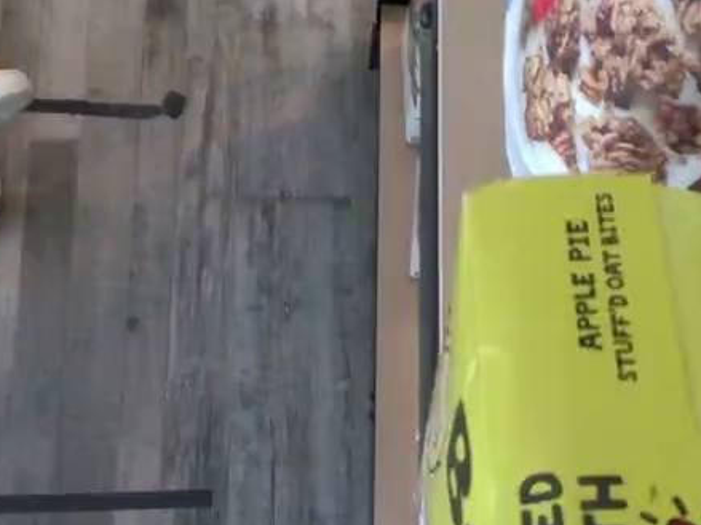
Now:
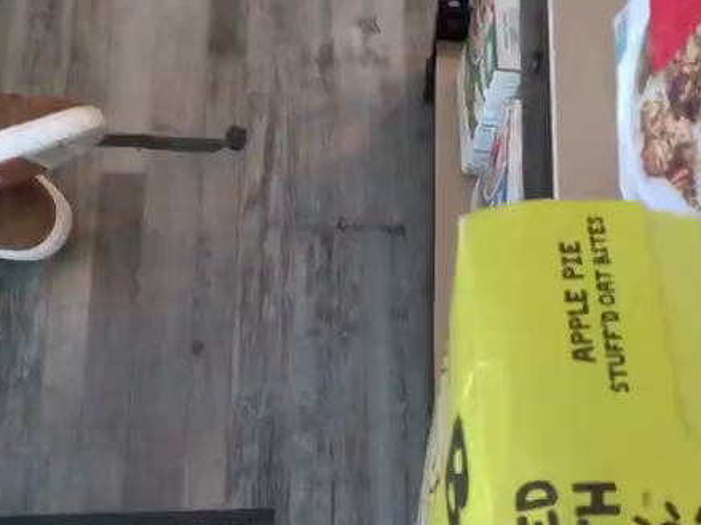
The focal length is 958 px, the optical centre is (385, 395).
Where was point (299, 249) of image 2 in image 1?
[239, 221]
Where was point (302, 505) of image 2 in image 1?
[241, 485]
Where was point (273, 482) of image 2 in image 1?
[211, 462]
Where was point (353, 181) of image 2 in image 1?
[296, 150]
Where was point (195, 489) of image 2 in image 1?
[130, 469]
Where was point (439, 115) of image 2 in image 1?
[384, 82]
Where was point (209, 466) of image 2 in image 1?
[145, 446]
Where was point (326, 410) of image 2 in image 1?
[266, 388]
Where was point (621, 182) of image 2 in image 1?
[508, 147]
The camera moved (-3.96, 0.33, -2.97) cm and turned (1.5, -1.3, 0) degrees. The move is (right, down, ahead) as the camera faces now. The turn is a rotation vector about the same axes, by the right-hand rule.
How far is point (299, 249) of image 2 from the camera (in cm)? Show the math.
In image 1: (239, 221)
Lens distortion: small
Corrected for the turn = (239, 221) rotated by (-1.5, 1.3, 0) degrees = (262, 247)
Parallax in x = 262 - 299 = -37 px
Pixels from centre = 262 - 385 = -123 px
Depth = (focal length * move right - pixels from centre * move ahead) / parallax = (958 * (-3.96) - (-123) * (-2.97)) / (-37) = (-3793.68 - 365.31) / (-37) = -4158.99 / (-37) = 112.4 cm
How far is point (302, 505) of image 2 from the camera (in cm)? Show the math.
In image 1: (241, 485)
Lens distortion: small
Corrected for the turn = (241, 485) rotated by (-1.5, 1.3, 0) degrees = (263, 510)
Parallax in x = 263 - 302 = -39 px
Pixels from centre = 263 - 385 = -122 px
Depth = (focal length * move right - pixels from centre * move ahead) / parallax = (958 * (-3.96) - (-122) * (-2.97)) / (-39) = (-3793.68 - 362.34) / (-39) = -4156.02 / (-39) = 106.6 cm
